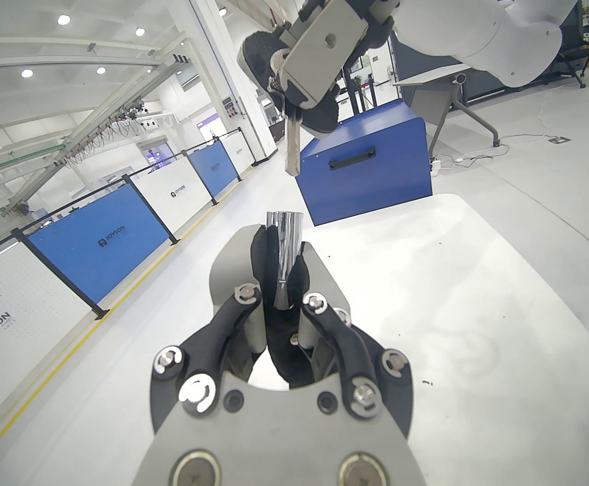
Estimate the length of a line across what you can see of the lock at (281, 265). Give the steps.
Real size ~ 4.9 cm
Endpoints: (278, 309), (285, 211)
Apparent size = sqrt((285 - 278)**2 + (309 - 211)**2) = 98 px
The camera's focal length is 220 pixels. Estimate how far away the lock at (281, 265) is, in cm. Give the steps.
Depth = focal length * real size / apparent size = 220 * 4.9 / 98 = 11.0 cm
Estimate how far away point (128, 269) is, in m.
2.866
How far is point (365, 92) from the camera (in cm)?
401.3
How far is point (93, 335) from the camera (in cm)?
218.0
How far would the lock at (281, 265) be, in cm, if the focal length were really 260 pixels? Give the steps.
Depth = focal length * real size / apparent size = 260 * 4.9 / 98 = 13.0 cm
